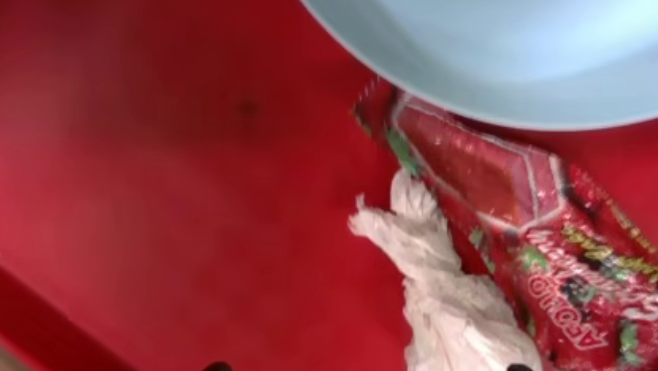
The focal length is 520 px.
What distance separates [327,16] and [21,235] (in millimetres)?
139

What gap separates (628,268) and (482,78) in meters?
0.077

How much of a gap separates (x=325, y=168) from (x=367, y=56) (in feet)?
0.148

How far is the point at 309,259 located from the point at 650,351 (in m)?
0.121

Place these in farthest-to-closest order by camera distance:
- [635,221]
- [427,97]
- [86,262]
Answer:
[86,262] → [635,221] → [427,97]

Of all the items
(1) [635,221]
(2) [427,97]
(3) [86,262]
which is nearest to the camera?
(2) [427,97]

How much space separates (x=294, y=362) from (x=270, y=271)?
37mm

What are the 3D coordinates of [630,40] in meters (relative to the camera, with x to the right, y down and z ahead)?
(0.091, -0.044, 0.149)

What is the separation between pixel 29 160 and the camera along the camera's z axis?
18.8cm

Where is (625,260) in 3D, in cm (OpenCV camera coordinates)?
(9.5, 2.4, 15.7)

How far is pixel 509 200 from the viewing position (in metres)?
0.158

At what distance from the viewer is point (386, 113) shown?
15.5 centimetres

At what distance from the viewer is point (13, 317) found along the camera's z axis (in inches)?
7.57

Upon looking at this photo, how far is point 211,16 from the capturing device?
169 millimetres

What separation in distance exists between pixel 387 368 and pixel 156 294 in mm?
90

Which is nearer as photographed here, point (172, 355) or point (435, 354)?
point (435, 354)

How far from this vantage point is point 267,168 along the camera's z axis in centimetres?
17.7

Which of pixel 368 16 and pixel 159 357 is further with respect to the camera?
pixel 159 357

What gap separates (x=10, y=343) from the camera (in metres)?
0.188

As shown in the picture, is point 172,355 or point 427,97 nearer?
point 427,97

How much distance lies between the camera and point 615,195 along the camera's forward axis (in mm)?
163

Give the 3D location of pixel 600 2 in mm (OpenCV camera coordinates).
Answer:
(82, -55, 150)

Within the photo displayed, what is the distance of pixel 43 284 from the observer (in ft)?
0.651
